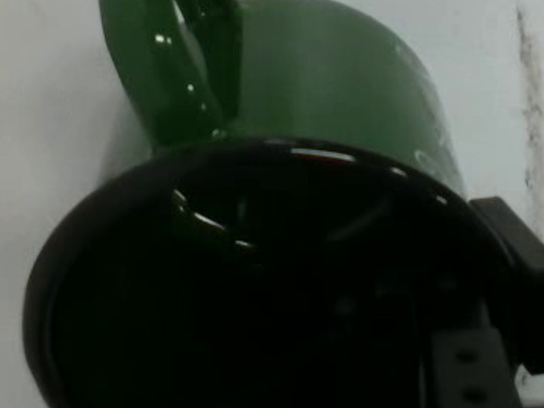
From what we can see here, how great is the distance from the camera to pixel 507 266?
6.22 inches

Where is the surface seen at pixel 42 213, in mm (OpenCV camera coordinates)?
(-68, 3, 288)

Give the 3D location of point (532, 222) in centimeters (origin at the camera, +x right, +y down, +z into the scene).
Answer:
(7.3, 0.5, 26.5)

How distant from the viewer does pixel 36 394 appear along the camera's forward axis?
28.9 centimetres

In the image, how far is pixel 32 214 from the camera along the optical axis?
28.8cm

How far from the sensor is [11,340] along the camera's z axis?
290 mm

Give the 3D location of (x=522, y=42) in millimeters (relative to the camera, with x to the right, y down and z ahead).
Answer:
(72, -46, 265)

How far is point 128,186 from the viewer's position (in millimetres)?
147

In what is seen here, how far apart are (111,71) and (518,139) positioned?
12.1 centimetres

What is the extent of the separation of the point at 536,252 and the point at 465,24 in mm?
122

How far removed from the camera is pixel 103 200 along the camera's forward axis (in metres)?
0.149

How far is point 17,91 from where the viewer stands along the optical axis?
0.287 meters

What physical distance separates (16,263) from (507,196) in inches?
5.74

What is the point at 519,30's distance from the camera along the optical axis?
0.265m

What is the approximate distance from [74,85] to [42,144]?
0.020 meters

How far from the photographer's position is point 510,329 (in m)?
0.161
